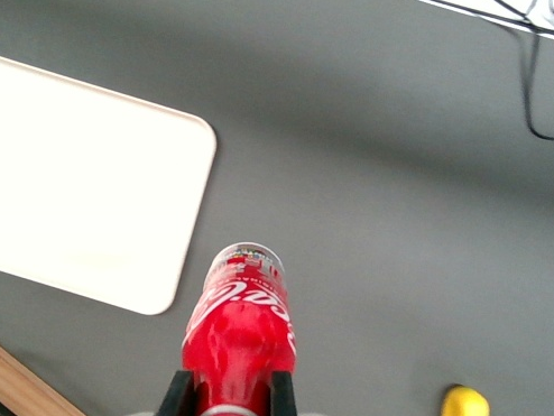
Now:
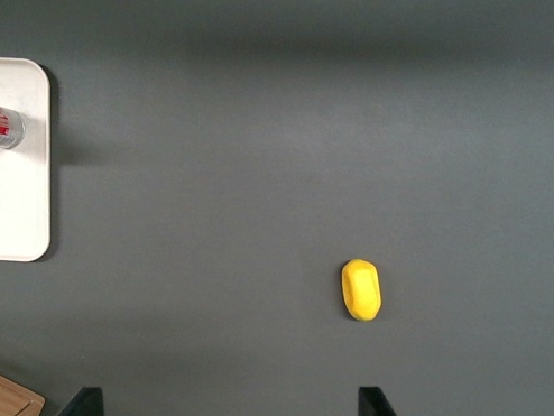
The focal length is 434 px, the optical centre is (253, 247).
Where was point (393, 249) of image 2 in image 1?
[501, 384]
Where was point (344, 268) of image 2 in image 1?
[452, 392]
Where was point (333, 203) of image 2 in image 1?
[458, 328]
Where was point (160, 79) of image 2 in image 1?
[328, 170]
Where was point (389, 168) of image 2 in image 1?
[520, 309]
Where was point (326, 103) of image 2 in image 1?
[480, 234]
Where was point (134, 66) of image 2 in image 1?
[305, 151]
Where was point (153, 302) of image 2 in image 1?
hidden
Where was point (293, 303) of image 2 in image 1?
[393, 411]
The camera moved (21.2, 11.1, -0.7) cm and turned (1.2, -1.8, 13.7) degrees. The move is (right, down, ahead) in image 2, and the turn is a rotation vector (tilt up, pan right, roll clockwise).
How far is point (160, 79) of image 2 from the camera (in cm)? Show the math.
In image 1: (328, 170)
Lens distortion: small
With the camera's turn undone = (328, 170) rotated by (-1.2, 1.8, -13.7) degrees = (322, 162)
Parallax in x = 322 − 160 = 162 px
Pixels from centre = 322 − 253 = 69 px
Depth = (focal length × move right − pixels from centre × move ahead) / parallax = (434 × 21.2 − 69 × (-0.7)) / 162 = (9200.8 − (-48.3)) / 162 = 9249.1 / 162 = 57.1 cm
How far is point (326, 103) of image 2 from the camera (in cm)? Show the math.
In image 1: (480, 234)
Lens distortion: small
With the camera's turn undone = (480, 234) rotated by (-1.2, 1.8, -13.7) degrees = (488, 187)
Parallax in x = 488 − 326 = 162 px
Pixels from centre = 488 − 253 = 235 px
Depth = (focal length × move right − pixels from centre × move ahead) / parallax = (434 × 21.2 − 235 × (-0.7)) / 162 = (9200.8 − (-164.5)) / 162 = 9365.3 / 162 = 57.8 cm
